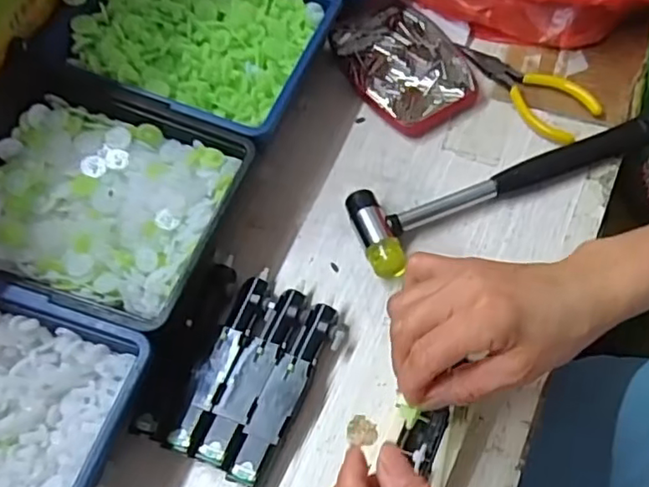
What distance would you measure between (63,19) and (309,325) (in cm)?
27.1

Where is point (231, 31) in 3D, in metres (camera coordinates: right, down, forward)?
(-0.061, -0.146, 0.476)

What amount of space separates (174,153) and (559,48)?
0.302 m

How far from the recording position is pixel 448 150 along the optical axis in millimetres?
464

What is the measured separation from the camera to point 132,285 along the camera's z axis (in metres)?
0.402

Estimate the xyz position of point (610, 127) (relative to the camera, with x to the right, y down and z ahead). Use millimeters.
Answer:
(213, -85, 437)

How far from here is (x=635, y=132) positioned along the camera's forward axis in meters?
0.428

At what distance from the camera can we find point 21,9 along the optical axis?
0.458 metres

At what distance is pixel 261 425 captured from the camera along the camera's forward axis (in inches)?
14.28

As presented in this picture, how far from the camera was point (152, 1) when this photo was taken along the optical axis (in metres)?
0.487

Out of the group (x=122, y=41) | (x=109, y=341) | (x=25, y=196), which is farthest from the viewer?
(x=122, y=41)

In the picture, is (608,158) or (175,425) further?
(608,158)

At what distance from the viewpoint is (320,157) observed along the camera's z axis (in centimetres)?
49.3

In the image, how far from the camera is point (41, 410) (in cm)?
36.6

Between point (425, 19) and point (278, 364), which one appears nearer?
point (278, 364)

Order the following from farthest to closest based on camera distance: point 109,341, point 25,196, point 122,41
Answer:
point 122,41
point 25,196
point 109,341

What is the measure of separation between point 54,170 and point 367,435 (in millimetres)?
261

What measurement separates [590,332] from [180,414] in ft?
0.807

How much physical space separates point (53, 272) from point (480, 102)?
323 mm

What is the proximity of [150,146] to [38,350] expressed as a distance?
149 mm

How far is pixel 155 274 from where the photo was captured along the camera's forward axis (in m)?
0.410

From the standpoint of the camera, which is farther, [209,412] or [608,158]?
[608,158]

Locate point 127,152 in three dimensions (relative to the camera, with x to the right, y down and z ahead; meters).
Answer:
(-0.124, -0.055, 0.437)
